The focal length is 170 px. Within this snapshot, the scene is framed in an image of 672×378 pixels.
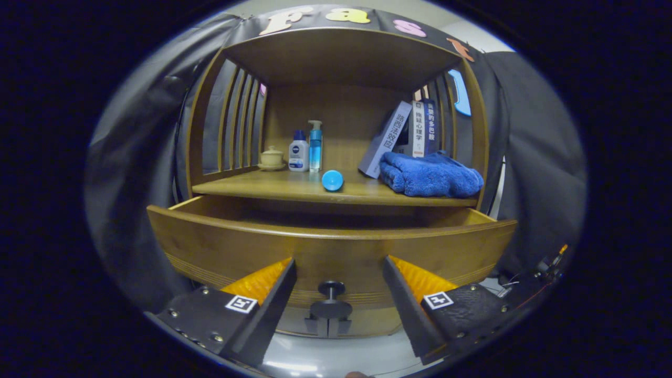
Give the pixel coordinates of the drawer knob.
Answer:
[331, 287]

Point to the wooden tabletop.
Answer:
(293,188)

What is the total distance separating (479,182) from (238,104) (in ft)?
1.870

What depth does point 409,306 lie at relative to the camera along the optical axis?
7.2cm

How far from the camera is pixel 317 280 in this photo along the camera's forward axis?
0.479ft

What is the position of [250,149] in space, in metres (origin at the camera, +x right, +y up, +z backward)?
(-0.276, 0.165, -0.459)

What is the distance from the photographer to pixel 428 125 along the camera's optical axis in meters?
0.375

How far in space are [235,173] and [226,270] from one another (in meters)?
0.329

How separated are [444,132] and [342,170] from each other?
33.4 cm

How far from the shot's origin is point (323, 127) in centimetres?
54.2

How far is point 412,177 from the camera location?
0.789 feet

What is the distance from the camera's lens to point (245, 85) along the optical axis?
345 mm

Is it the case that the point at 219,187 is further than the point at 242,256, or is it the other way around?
the point at 219,187

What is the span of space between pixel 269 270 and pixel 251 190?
17.4cm

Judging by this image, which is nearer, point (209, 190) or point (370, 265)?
point (370, 265)

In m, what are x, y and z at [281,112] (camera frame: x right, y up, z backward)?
(-0.211, 0.343, -0.518)

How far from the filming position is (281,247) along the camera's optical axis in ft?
0.451

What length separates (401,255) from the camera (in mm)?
146
